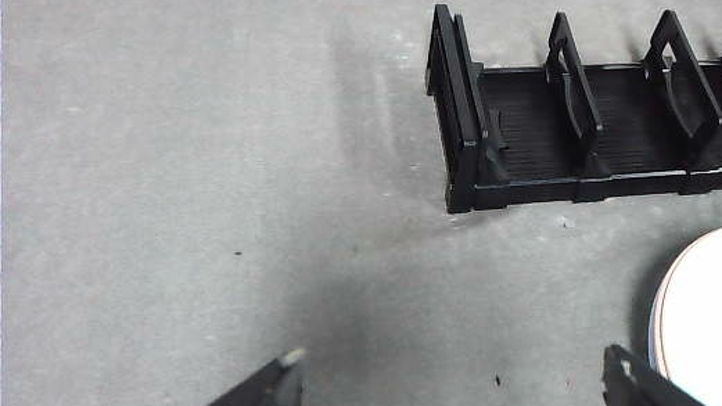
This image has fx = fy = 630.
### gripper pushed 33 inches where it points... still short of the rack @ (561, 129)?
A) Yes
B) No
B)

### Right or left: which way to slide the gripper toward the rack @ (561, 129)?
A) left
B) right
B)

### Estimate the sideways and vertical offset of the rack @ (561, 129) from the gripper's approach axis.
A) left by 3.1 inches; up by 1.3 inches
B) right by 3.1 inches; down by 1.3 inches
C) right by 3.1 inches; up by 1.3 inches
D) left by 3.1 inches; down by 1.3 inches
B)

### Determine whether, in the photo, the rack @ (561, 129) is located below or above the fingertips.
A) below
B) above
B)

